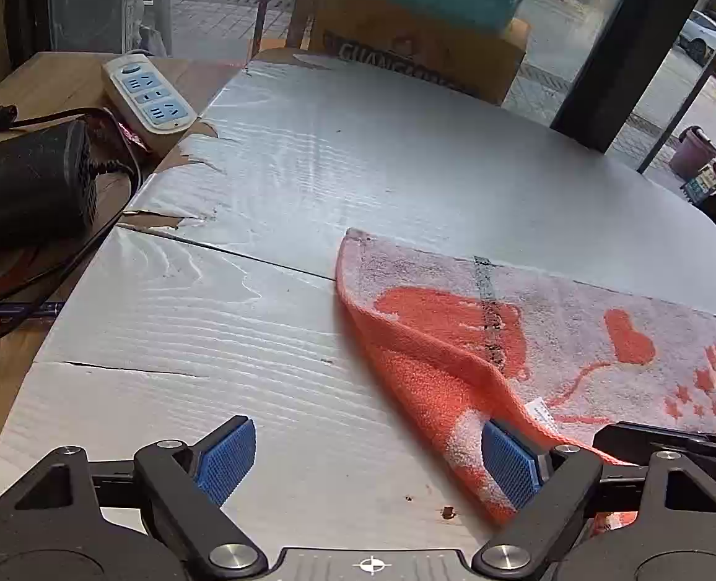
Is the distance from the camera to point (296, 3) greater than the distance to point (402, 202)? yes
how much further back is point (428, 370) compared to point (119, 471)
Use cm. approximately 15.3 cm
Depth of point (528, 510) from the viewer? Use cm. approximately 7.2 cm
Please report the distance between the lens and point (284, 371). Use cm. approximately 23.5 cm
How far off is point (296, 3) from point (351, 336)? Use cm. approximately 47.4 cm
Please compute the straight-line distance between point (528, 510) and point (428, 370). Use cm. approximately 17.0 cm
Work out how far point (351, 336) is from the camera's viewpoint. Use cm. approximately 25.7 cm
